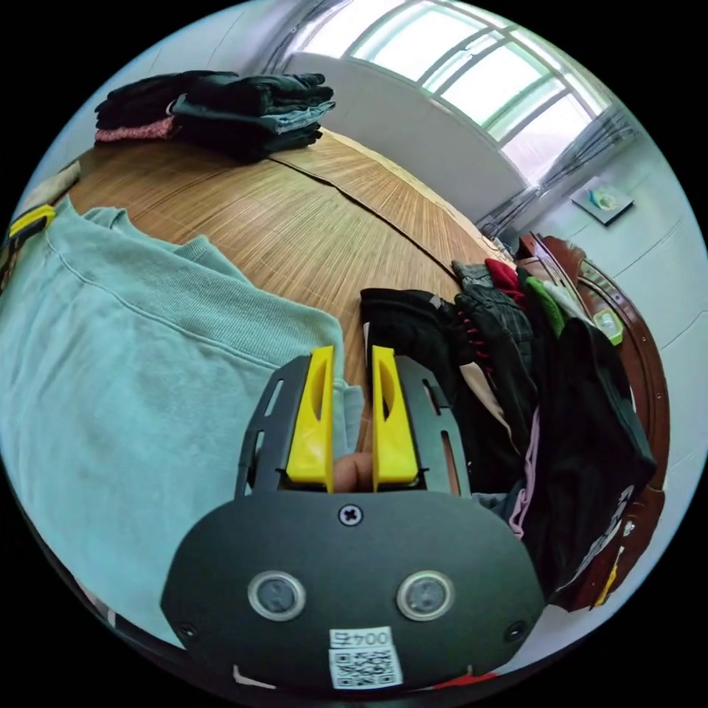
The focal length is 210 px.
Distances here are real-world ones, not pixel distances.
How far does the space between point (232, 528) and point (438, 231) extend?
665 millimetres

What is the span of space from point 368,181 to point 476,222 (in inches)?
55.57

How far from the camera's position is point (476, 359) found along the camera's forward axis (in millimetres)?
248

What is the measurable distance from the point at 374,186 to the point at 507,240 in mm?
1538

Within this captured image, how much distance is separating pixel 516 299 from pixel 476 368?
0.209m

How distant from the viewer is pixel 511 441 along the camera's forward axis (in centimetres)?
22.2

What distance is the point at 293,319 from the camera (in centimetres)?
17.0

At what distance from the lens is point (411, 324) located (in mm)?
202

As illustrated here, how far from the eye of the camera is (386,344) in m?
0.196

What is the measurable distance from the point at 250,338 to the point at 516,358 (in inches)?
11.99

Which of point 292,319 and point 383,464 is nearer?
point 383,464

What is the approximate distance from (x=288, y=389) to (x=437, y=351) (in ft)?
0.573

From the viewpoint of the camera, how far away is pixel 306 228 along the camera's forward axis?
9.08 inches

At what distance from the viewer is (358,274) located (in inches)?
9.56

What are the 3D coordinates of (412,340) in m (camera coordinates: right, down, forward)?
(0.056, -0.020, 0.196)

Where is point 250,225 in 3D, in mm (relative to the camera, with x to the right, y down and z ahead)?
(-122, -156, 190)

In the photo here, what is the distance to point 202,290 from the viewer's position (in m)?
0.131

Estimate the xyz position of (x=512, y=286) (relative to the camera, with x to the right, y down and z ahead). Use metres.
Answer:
(0.330, -0.154, 0.340)

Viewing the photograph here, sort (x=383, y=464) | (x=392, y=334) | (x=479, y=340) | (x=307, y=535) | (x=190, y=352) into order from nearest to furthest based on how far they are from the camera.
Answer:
(x=307, y=535), (x=383, y=464), (x=190, y=352), (x=392, y=334), (x=479, y=340)

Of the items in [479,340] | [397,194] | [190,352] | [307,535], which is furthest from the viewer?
[397,194]

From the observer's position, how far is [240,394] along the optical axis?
13.2cm

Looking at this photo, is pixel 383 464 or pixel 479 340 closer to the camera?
pixel 383 464
